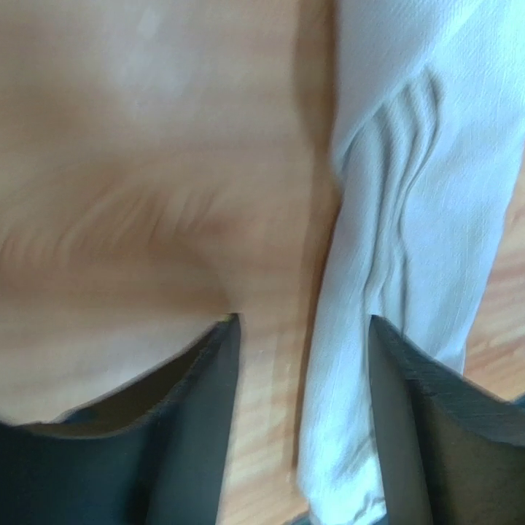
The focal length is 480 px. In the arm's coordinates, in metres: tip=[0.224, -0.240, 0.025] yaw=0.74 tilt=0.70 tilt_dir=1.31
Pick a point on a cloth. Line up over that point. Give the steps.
Cloth: pixel (443, 59)
Spot straight below the gripper: (272, 300)
Offset right in the image ≈ 0.049 m
Offset up in the image ≈ 0.076 m
Image right, in the arm's axes = (cos(yaw), sin(yaw)) = (cos(0.74), sin(0.74)) = (0.738, 0.674)
Image up, in the arm's axes = (-sin(yaw), cos(yaw)) = (-0.674, 0.738)
Move = offset right * image right + offset up * image up = 0.049 * (0.738, 0.674) + 0.076 * (-0.674, 0.738) = (-0.015, 0.089) m
New position = tip + move = (0.224, -0.240) + (-0.015, 0.089) = (0.209, -0.151) m
Distance to move = sqrt((-0.015)^2 + 0.089^2) = 0.090 m
Already lined up (within 0.02 m)? 0.090 >= 0.02, so no
